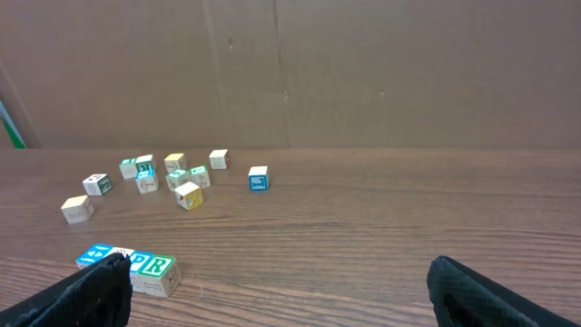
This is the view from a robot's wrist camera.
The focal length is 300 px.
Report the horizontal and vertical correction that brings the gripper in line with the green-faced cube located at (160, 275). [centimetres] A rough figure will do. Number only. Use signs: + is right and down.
-13, +16
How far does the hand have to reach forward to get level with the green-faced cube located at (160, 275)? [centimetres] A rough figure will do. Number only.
16
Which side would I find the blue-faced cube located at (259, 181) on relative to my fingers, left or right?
left
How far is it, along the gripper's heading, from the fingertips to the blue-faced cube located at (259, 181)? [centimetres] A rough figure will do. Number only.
36
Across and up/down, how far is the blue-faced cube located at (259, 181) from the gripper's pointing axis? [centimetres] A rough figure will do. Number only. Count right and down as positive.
-5, +16
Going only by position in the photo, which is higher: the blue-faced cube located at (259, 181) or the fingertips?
the blue-faced cube located at (259, 181)
